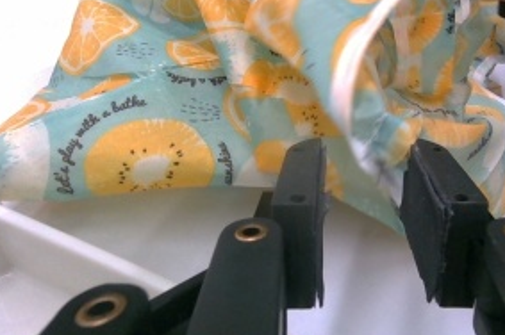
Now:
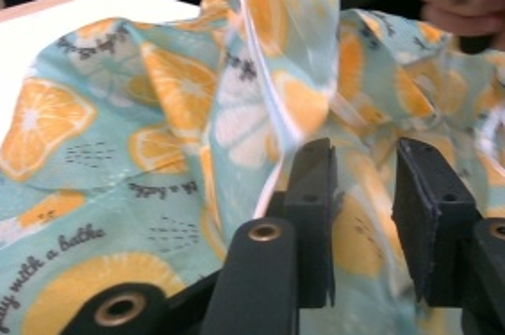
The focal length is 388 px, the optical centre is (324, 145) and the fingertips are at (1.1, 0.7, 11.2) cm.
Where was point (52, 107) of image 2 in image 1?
[105, 17]
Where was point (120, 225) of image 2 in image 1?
[159, 99]
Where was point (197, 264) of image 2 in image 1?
[218, 132]
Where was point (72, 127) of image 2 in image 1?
[121, 31]
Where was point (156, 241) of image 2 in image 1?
[186, 113]
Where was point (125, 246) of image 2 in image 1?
[162, 114]
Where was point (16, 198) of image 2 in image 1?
[74, 87]
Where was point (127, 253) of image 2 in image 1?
[164, 120]
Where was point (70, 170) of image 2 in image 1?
[120, 59]
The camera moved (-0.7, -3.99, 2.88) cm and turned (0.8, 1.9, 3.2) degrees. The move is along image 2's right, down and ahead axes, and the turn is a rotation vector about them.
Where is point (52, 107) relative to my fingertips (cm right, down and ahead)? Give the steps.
Same point in image 1: (105, 17)
Lens distortion: small
With the camera's turn undone = (105, 17) rotated by (-0.8, -1.9, -3.2) degrees = (82, 33)
Disparity in y = 33 - 107 = -74 px
Pixels from centre = 33 - 145 = -112 px
Depth = (focal length * move down - pixels from centre * move ahead) / disparity = (388 * (-3.99) - (-112) * 2.88) / (-74) = (-1548.12 - (-322.56)) / (-74) = -1225.56 / (-74) = 16.6 cm
Right of the camera: about -11.8 cm
Down from the camera: about -1.6 cm
Offset = (right, down, depth) - fingertips = (-11.8, -1.6, 16.6) - (1.1, 0.7, 11.2) = (-12.9, -2.3, 5.4) cm
Between the fingers? no
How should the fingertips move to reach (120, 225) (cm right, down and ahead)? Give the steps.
Same point in image 1: (159, 99)
Lens distortion: small
With the camera's turn undone = (159, 99) rotated by (-0.8, -1.9, -3.2) degrees = (142, 114)
Disparity in y = 114 - 225 = -111 px
Pixels from centre = 114 - 145 = -31 px
Depth = (focal length * move down - pixels from centre * move ahead) / disparity = (388 * (-3.99) - (-31) * 2.88) / (-111) = (-1548.12 - (-89.28)) / (-111) = -1458.84 / (-111) = 13.1 cm
Right of the camera = (x - centre x) * depth / focal length = (120 - 324) * 13.1 / 388 = -6.9 cm
Down from the camera = (y - centre y) * depth / focal length = (225 - 145) * 13.1 / 388 = 2.7 cm
Offset = (right, down, depth) - fingertips = (-6.9, 2.7, 13.1) - (1.1, 0.7, 11.2) = (-8.0, 2.0, 1.9) cm
Between the fingers? no
